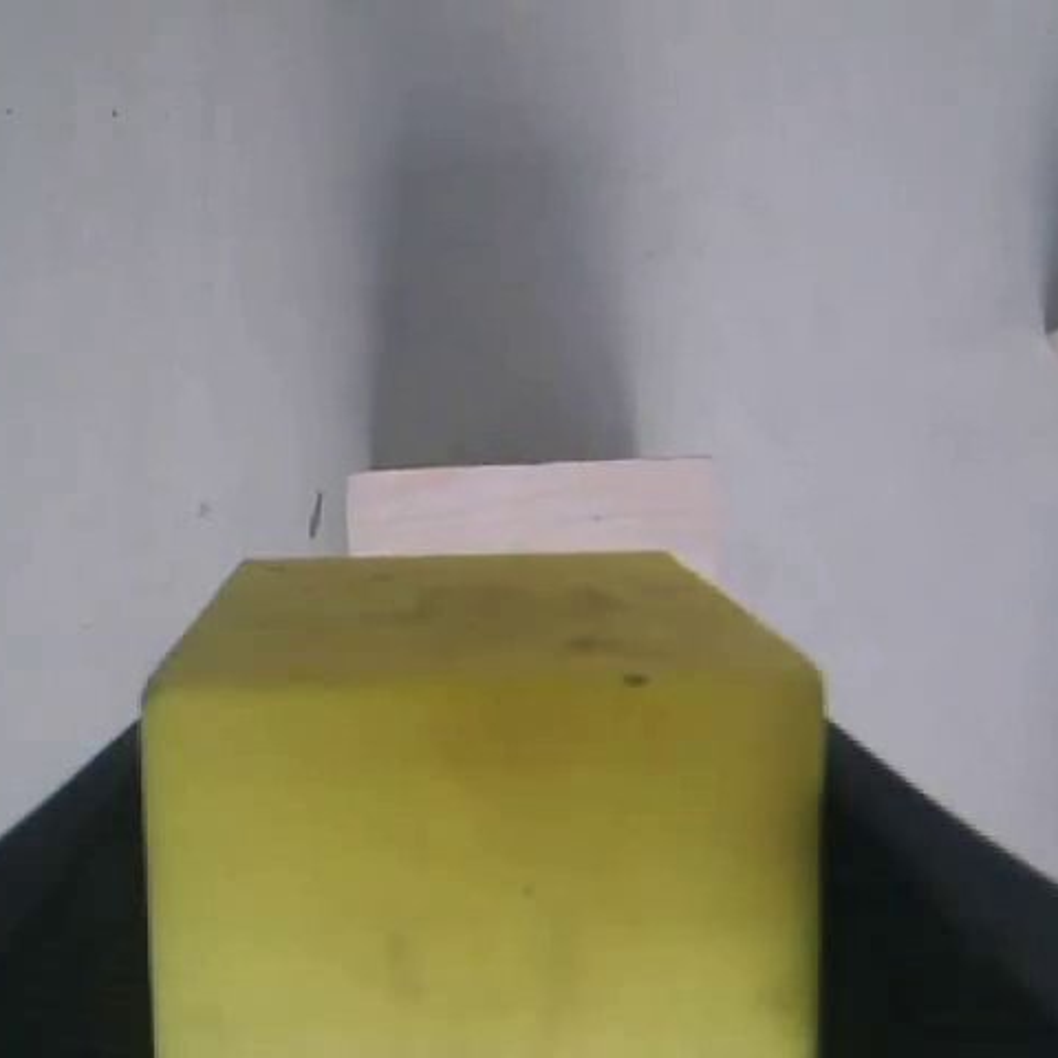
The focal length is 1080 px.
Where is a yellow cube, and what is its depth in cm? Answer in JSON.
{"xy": [481, 805], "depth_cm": 8.7}
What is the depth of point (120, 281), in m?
0.315
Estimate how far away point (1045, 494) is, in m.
0.320
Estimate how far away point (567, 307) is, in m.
0.318
